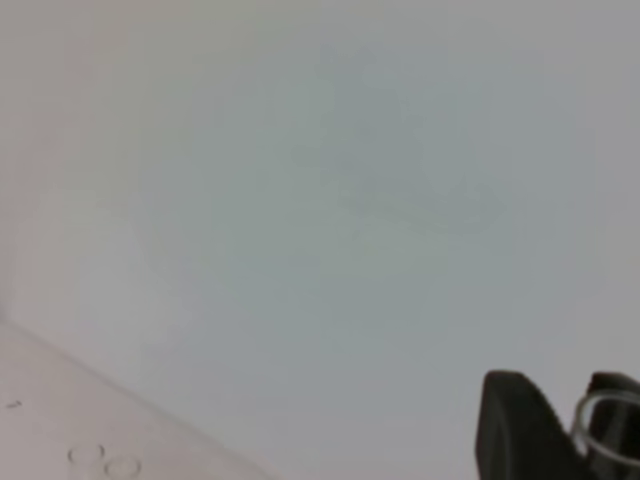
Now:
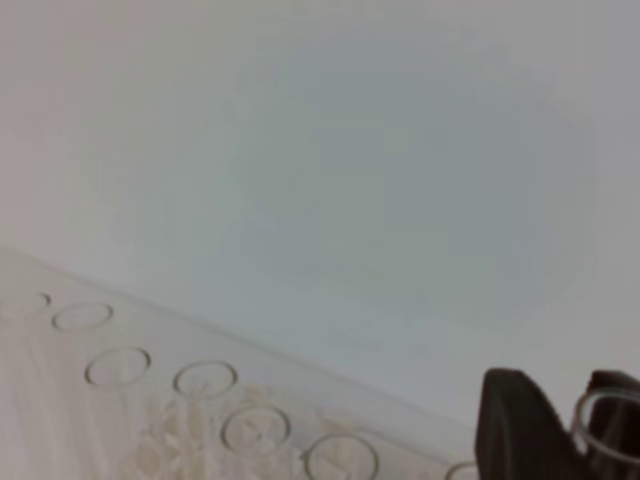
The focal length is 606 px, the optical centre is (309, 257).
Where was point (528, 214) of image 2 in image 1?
[441, 392]
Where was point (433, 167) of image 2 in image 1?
[378, 345]
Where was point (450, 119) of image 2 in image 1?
[391, 315]
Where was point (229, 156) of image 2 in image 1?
[231, 308]
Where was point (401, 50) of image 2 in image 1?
[360, 262]
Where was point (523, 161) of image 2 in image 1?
[439, 354]
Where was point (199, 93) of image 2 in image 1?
[215, 260]
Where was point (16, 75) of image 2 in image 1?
[76, 220]
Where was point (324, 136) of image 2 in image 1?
[303, 308]
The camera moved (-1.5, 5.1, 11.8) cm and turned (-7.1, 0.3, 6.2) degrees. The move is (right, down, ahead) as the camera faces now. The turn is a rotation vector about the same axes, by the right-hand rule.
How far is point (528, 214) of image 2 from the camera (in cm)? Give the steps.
Same point in image 1: (441, 392)
Lens distortion: small
Corrected for the turn = (441, 392) rotated by (7.1, -0.3, -6.2) degrees = (445, 300)
Shift in y = 300 − 214 = 86 px
Pixels from centre = 300 − 257 = 43 px
Depth = (focal length × move down − pixels from centre × move ahead) / shift = (606 × 5.1 − 43 × 11.8) / 86 = (3090.6 − 507.4) / 86 = 2583.2 / 86 = 30.0 cm
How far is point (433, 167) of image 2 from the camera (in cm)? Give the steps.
Same point in image 1: (378, 345)
Lens distortion: small
Corrected for the turn = (378, 345) rotated by (7.1, -0.3, -6.2) degrees = (379, 262)
Shift in y = 262 − 167 = 95 px
Pixels from centre = 262 − 257 = 5 px
Depth = (focal length × move down − pixels from centre × move ahead) / shift = (606 × 5.1 − 5 × 11.8) / 95 = (3090.6 − 59) / 95 = 3031.6 / 95 = 31.9 cm
